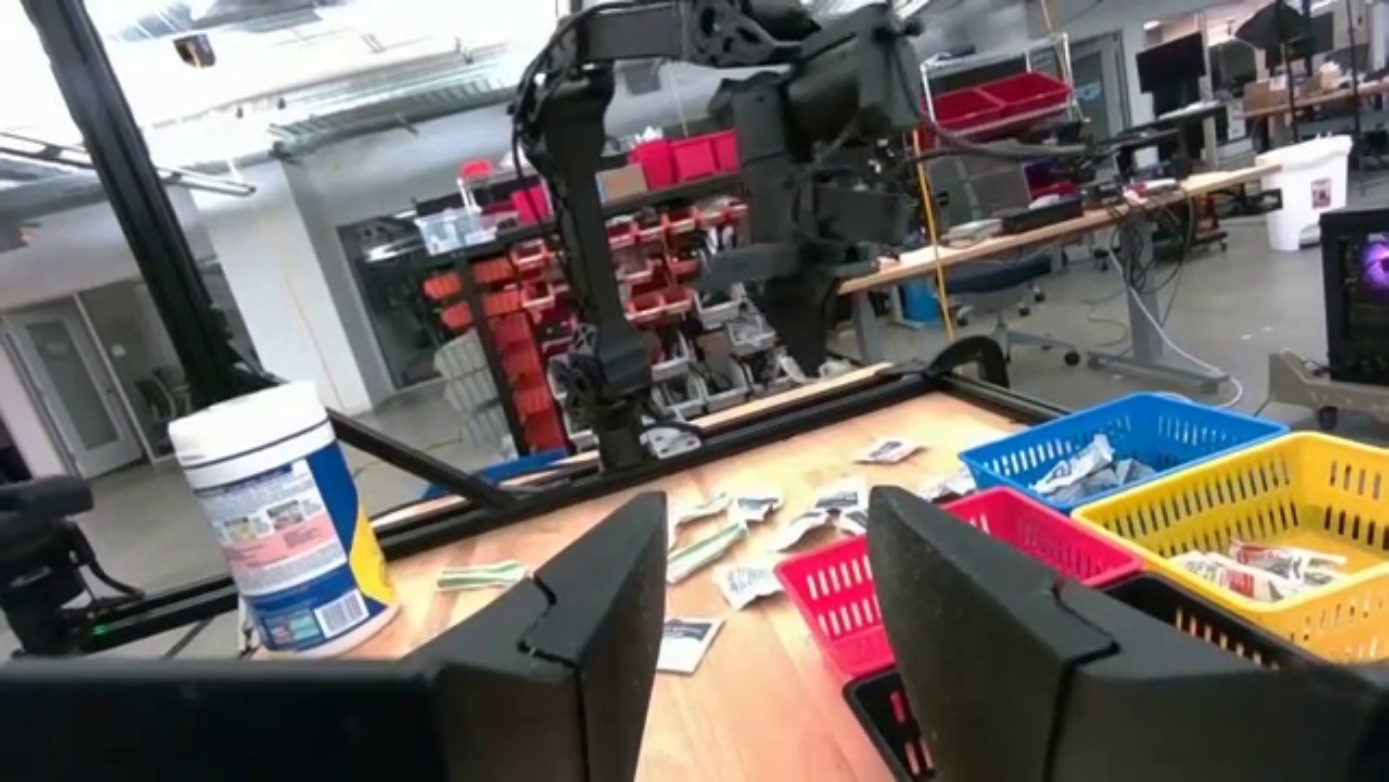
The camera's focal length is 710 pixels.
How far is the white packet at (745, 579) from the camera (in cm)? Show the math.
Real size: about 4.0 cm
Endpoints: (721, 590), (771, 568)
Apparent size = sqrt((771 - 721)^2 + (590 - 568)^2) = 55 px
Depth = focal length * real size / apparent size = 710 * 4.0 / 55 = 51.6 cm
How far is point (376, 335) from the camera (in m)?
5.14
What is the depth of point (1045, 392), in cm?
300.5
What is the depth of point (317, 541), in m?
0.55
